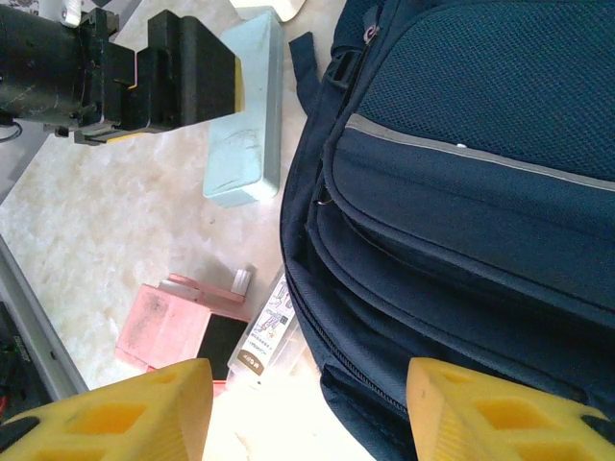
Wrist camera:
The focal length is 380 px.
(1) What's the distance to the pink flat box near x=168, y=327 from the camera position in millimetres?
Solution: 258
(2) Tell me if the tool tip is pointed at the small printed packet near x=269, y=327 with no more than 40 mm of miss.
Solution: no
(3) The pink flat box near x=168, y=327 is to the right of the end effector, true?
Solution: no
(4) Quick check: fingertips to the small printed packet near x=269, y=327, along the approach axis, how far in millimetres?
Solution: 141
